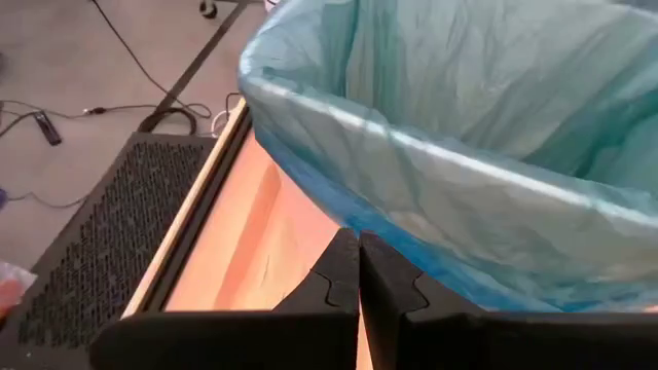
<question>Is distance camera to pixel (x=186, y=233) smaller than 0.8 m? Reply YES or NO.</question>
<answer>YES</answer>
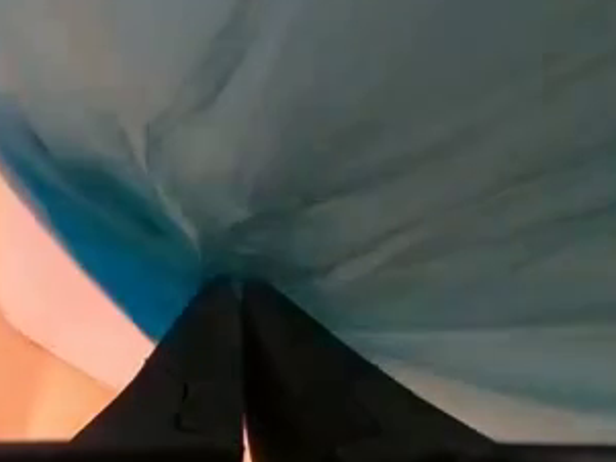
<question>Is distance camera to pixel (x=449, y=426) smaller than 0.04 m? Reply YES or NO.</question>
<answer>NO</answer>
